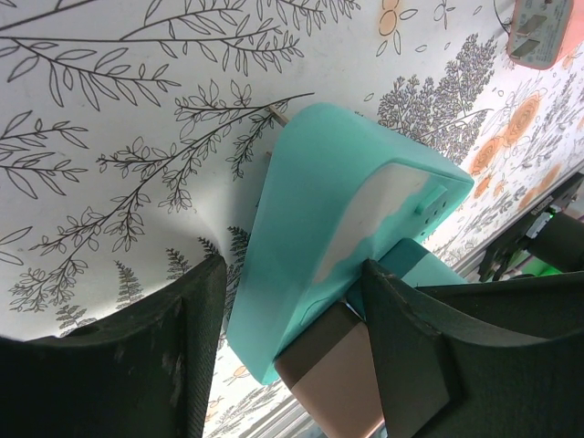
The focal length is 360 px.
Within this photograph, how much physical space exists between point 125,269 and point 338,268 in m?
0.08

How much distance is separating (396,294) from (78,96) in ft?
0.33

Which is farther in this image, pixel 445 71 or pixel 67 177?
pixel 445 71

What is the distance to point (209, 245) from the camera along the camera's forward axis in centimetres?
14.4

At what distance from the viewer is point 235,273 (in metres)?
0.16

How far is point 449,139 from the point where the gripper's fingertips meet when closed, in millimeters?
135

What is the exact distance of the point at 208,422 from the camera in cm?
22.8

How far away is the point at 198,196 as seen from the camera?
0.422 feet

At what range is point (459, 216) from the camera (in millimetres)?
295

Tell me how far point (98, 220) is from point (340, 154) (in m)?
0.08

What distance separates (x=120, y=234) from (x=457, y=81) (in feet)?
0.58

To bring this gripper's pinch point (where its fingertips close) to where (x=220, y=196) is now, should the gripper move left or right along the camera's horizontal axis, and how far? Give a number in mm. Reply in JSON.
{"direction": "left", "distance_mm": 27}

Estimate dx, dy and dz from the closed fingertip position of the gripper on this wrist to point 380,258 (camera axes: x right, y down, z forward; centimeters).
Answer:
(3.9, -0.2, 0.8)

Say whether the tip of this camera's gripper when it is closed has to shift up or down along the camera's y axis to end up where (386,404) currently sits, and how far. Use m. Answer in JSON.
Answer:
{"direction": "down", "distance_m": 0.036}

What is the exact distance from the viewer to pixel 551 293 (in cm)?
12.5

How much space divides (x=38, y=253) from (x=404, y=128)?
0.16 metres

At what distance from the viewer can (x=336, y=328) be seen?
0.15 m

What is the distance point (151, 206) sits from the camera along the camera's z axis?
0.391 feet

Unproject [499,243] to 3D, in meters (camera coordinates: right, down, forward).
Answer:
(0.240, 0.027, 0.403)

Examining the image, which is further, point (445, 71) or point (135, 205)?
point (445, 71)

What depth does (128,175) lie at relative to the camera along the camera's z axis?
0.11 m

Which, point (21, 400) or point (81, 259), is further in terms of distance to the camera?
point (81, 259)

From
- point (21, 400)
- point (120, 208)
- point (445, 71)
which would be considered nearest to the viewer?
point (21, 400)

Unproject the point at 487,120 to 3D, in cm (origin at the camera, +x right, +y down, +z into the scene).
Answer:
(13.1, -6.5, 23.2)

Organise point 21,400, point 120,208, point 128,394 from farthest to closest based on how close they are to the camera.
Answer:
point 120,208 → point 128,394 → point 21,400

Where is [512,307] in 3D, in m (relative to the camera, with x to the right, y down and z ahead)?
(0.080, 0.031, 0.127)

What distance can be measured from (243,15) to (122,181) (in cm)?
6.1
